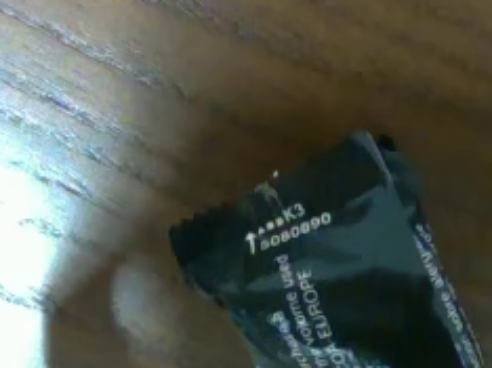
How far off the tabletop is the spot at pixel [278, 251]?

0.6in.

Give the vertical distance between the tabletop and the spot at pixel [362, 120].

0.0in.

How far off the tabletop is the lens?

3.9in.

